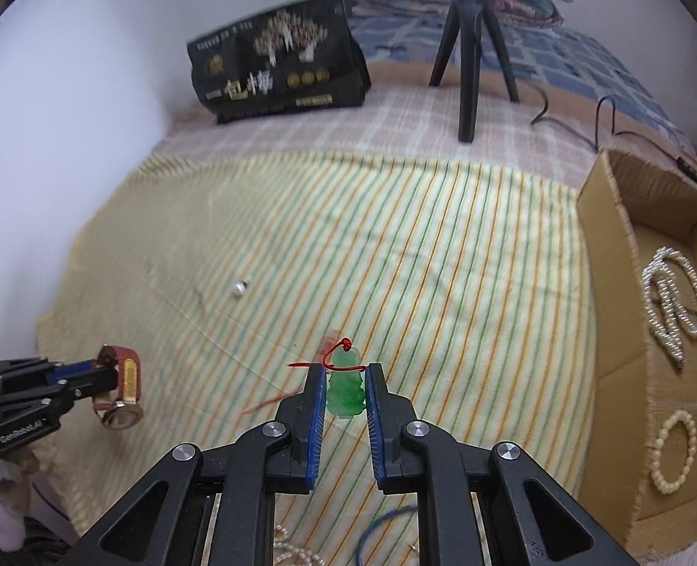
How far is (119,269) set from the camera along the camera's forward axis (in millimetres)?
263

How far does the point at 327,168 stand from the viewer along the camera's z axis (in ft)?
0.85

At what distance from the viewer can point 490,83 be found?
30.8 centimetres

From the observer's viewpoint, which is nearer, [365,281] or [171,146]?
[365,281]

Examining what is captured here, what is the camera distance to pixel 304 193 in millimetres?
249

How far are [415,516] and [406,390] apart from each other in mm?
76

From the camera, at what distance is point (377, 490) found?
0.13 meters

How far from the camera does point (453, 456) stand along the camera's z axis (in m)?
0.06

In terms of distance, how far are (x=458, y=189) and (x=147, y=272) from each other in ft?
0.97

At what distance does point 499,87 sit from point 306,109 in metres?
0.26

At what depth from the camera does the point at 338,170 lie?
255 mm

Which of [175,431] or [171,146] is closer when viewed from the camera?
[175,431]

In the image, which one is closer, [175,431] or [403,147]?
[175,431]

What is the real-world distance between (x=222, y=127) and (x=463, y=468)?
46.4cm

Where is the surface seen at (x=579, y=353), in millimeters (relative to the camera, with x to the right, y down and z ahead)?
(144, 42, 140)

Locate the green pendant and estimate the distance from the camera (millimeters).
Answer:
(345, 390), 120 millimeters

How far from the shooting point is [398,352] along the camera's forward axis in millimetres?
169

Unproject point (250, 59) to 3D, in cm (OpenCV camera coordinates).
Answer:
(-12.3, -28.8, 28.5)
